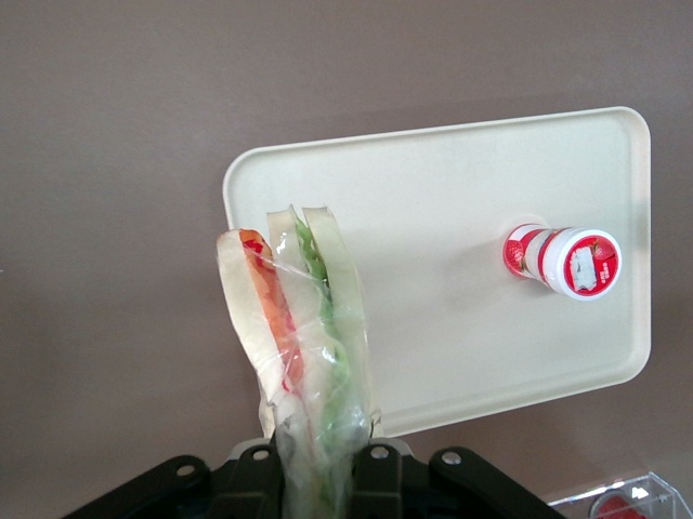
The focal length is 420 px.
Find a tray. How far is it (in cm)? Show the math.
Pixel: (455, 194)
Opposite edges: (432, 128), (466, 419)
Span in pixels = sqrt((466 - 432)^2 + (419 - 128)^2) = 293 px
Real span ≈ 26.9 cm
Depth = focal length * real span / span in pixels = 420 * 26.9 / 293 = 38.6 cm
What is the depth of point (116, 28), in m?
0.301
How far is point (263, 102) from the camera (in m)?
0.325
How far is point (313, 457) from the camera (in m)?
0.127
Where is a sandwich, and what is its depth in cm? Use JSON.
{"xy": [303, 323], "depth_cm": 15.2}
